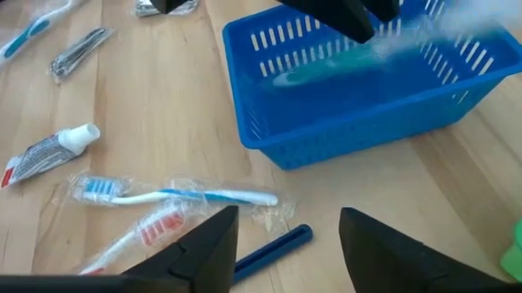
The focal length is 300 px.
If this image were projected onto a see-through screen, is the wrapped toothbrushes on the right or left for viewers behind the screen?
right
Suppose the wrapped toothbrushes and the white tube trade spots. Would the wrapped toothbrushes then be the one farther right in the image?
no
